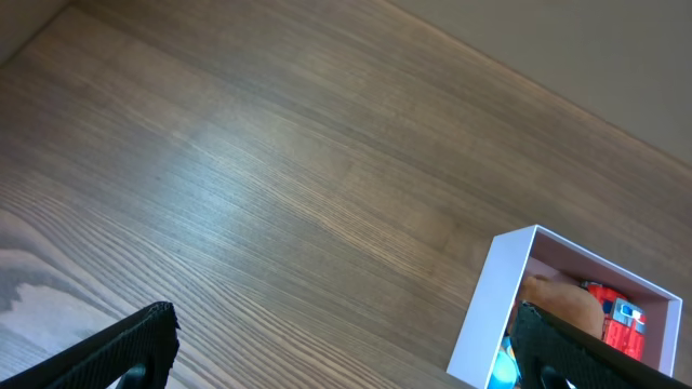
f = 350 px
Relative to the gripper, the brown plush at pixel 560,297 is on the right.
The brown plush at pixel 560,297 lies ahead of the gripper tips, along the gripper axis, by 24 cm.
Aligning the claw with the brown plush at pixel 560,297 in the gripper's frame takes 25 cm right and 21 cm down.
